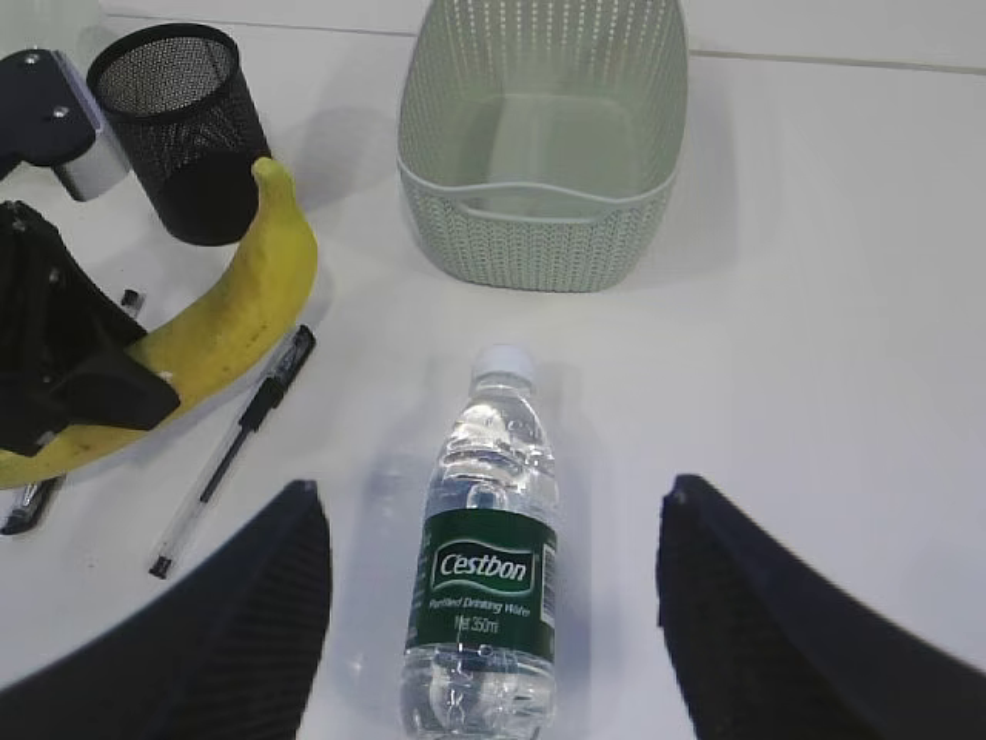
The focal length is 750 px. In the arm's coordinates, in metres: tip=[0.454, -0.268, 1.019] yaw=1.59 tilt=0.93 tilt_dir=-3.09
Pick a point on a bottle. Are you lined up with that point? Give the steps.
Bottle: at (478, 679)
Going straight down, the gripper lands at: (501, 649)
Gap right in the picture: about -0.008 m
Gap up in the picture: about -0.010 m
Picture right, in the arm's axes = (cos(yaw), sin(yaw)) = (cos(1.59), sin(1.59)) = (-0.019, 1.000)
Picture up, in the arm's axes = (-sin(yaw), cos(yaw)) = (-1.000, -0.019)
Move = gap right * picture right + gap up * picture up = -0.008 * (-0.019, 1.000) + (-0.010) * (-1.000, -0.019) = (0.010, -0.008) m
Target = tip + move = (0.454, -0.268) + (0.010, -0.008) = (0.464, -0.276) m
Length of the move = sqrt(0.010^2 + (-0.008)^2) = 0.013 m
Lined up (within 0.02 m)? 0.013 < 0.02, so yes
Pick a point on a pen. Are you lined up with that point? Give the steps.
Pen: at (288, 361)
Going straight down, the gripper lands at: (501, 649)
Gap right in the picture: about -0.115 m
Gap up in the picture: about 0.158 m
Picture right, in the arm's axes = (cos(yaw), sin(yaw)) = (cos(1.59), sin(1.59)) = (-0.019, 1.000)
Picture up, in the arm's axes = (-sin(yaw), cos(yaw)) = (-1.000, -0.019)
Move = gap right * picture right + gap up * picture up = -0.115 * (-0.019, 1.000) + 0.158 * (-1.000, -0.019) = (-0.156, -0.118) m
Target = tip + move = (0.454, -0.268) + (-0.156, -0.118) = (0.298, -0.386) m
Length of the move = sqrt((-0.156)^2 + (-0.118)^2) = 0.196 m
Lined up (within 0.02 m)? 0.196 >= 0.02, so no
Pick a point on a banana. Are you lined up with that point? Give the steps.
Banana: at (231, 327)
Going straight down, the gripper lands at: (501, 649)
Gap right in the picture: about -0.118 m
Gap up in the picture: about 0.135 m
Picture right, in the arm's axes = (cos(yaw), sin(yaw)) = (cos(1.59), sin(1.59)) = (-0.019, 1.000)
Picture up, in the arm's axes = (-sin(yaw), cos(yaw)) = (-1.000, -0.019)
Move = gap right * picture right + gap up * picture up = -0.118 * (-0.019, 1.000) + 0.135 * (-1.000, -0.019) = (-0.133, -0.121) m
Target = tip + move = (0.454, -0.268) + (-0.133, -0.121) = (0.321, -0.389) m
Length of the move = sqrt((-0.133)^2 + (-0.121)^2) = 0.180 m
Lined up (within 0.02 m)? 0.180 >= 0.02, so no
